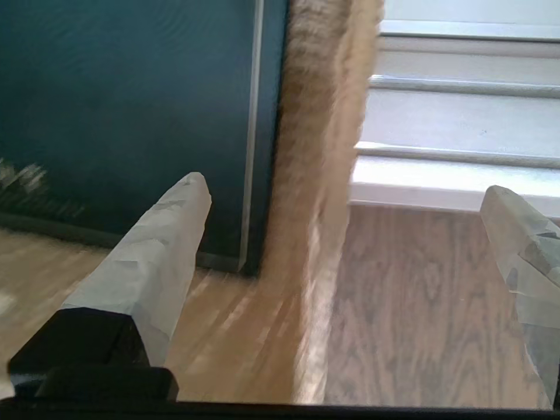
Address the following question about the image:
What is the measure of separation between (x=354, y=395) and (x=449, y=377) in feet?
0.28

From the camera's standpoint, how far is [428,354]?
31.2 centimetres

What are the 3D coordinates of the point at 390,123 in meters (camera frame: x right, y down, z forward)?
(0.069, -0.054, 0.227)

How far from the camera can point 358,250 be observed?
314 millimetres

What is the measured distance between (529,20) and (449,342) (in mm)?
247

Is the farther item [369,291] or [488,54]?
[369,291]

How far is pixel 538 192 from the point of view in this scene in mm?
219

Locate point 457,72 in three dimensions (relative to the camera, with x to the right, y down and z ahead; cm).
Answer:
(10.6, -8.2, 21.4)

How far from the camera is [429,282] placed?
305 mm

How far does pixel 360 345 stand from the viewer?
32.3 cm

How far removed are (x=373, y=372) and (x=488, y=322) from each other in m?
0.11

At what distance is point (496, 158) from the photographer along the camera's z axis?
0.718ft

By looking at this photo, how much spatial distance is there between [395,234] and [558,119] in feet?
0.46

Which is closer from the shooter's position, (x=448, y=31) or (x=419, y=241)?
(x=448, y=31)

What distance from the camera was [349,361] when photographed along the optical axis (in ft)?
1.07

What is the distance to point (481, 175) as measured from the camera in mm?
223

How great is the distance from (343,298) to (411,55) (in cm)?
20.1

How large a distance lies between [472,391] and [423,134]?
0.23m

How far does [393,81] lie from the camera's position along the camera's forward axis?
222 mm

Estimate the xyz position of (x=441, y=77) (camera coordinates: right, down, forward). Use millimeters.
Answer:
(97, -79, 216)

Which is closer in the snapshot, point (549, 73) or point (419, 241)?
point (549, 73)
